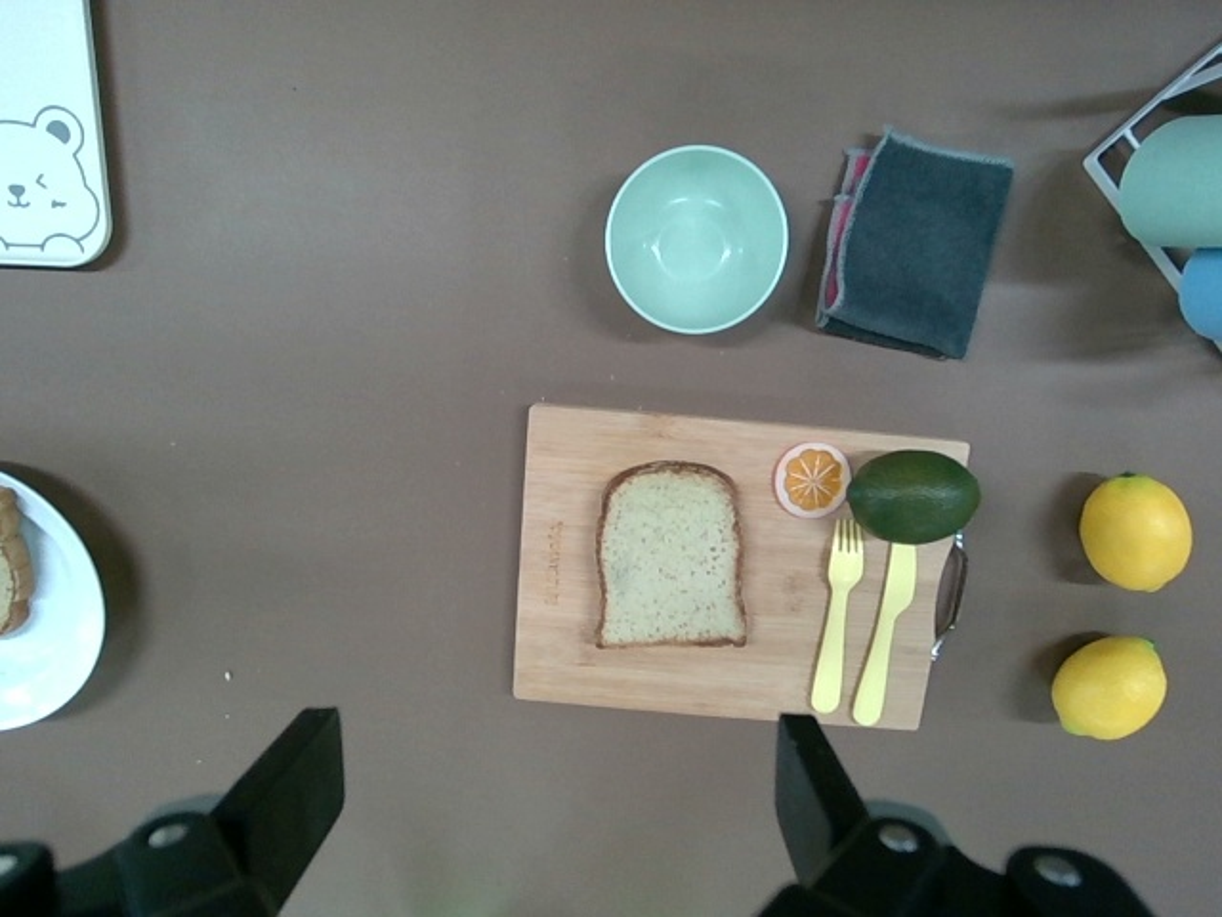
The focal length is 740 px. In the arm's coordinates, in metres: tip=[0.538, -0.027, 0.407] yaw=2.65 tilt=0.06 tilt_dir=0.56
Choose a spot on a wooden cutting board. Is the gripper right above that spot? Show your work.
Wooden cutting board: at (579, 447)
Spot straight below the gripper: (611, 452)
Offset right in the image ≈ -0.024 m
Offset up in the image ≈ 0.003 m
Image right, in the arm's axes = (cos(yaw), sin(yaw)) = (cos(2.65), sin(2.65)) = (-0.882, 0.472)
Image up, in the arm's axes = (-sin(yaw), cos(yaw)) = (-0.472, -0.882)
Move = offset right × image right + offset up × image up = -0.024 × (-0.882, 0.472) + 0.003 × (-0.472, -0.882) = (0.020, -0.014) m
Target = tip + move = (0.538, -0.027) + (0.020, -0.014) = (0.558, -0.041) m
Distance to move = √(0.020² + (-0.014)²) = 0.024 m
Lined up (within 0.02 m)? 0.024 ≥ 0.02, so no
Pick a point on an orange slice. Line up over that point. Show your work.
Orange slice: at (812, 472)
Spot straight below the gripper: (611, 452)
Offset right in the image ≈ 0.149 m
Offset up in the image ≈ -0.016 m
Image right, in the arm's axes = (cos(yaw), sin(yaw)) = (cos(2.65), sin(2.65)) = (-0.882, 0.472)
Image up, in the arm's axes = (-sin(yaw), cos(yaw)) = (-0.472, -0.882)
Move = offset right × image right + offset up × image up = 0.149 × (-0.882, 0.472) + (-0.016) × (-0.472, -0.882) = (-0.124, 0.084) m
Target = tip + move = (0.538, -0.027) + (-0.124, 0.084) = (0.414, 0.057) m
Distance to move = √((-0.124)² + 0.084²) = 0.150 m
Lined up before moving (within 0.02 m)? 0.150 ≥ 0.02, so no
